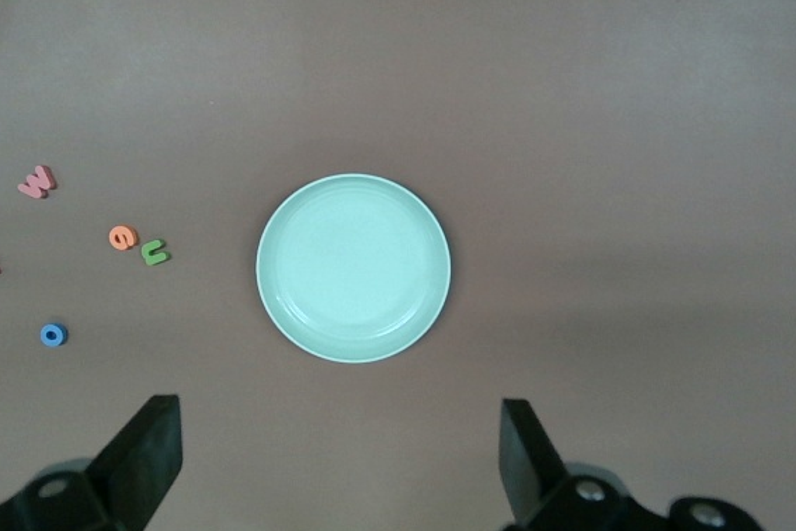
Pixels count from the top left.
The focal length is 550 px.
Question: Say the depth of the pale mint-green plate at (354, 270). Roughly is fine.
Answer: 57 cm.

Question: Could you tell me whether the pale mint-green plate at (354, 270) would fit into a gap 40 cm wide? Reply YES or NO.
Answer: YES.

